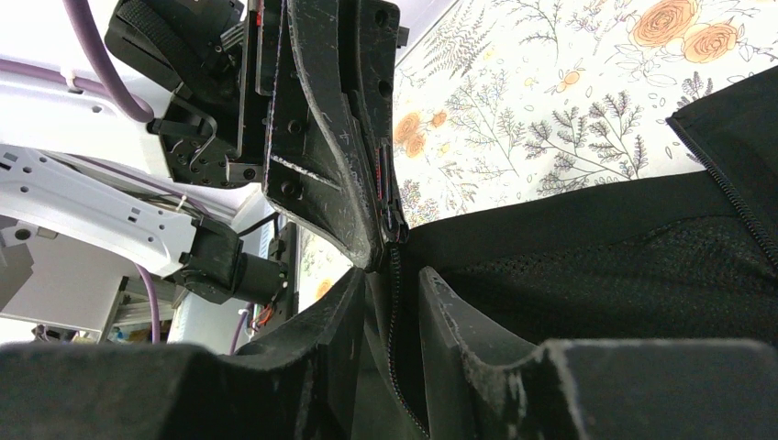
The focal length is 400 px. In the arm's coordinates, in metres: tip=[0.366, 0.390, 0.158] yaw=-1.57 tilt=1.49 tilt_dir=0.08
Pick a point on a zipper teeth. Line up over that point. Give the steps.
Zipper teeth: at (754, 226)
Going straight down, the gripper lands at: (395, 275)
Offset right in the image: about 0.102 m
Offset up in the image: about 0.027 m
Image right, in the arm's axes = (cos(yaw), sin(yaw)) = (cos(-1.57), sin(-1.57)) = (0.001, -1.000)
Image up, in the arm's axes = (-sin(yaw), cos(yaw)) = (1.000, 0.001)
Move = offset right * image right + offset up * image up = 0.102 * (0.001, -1.000) + 0.027 * (1.000, 0.001) = (0.027, -0.102) m
Goal = tip + move = (0.366, 0.390) + (0.027, -0.102) = (0.393, 0.288) m
Length of the move = sqrt(0.027^2 + (-0.102)^2) = 0.106 m
Lined up to begin with (within 0.02 m)? 0.106 >= 0.02, so no
